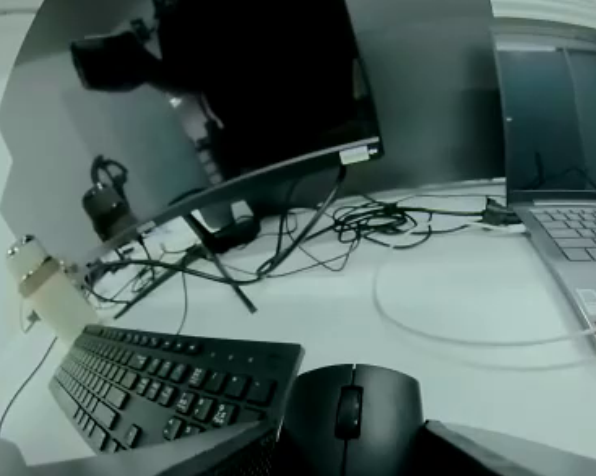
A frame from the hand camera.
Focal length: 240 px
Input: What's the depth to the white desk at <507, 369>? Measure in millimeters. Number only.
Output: 95
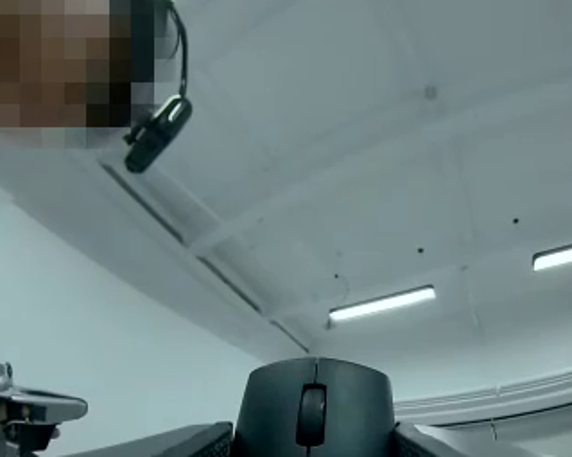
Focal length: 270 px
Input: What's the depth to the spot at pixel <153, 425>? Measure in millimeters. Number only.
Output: 1847
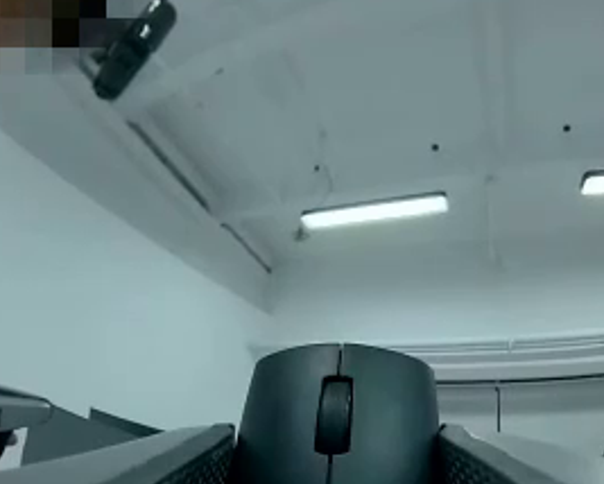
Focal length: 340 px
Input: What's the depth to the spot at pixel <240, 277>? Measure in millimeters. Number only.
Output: 3986
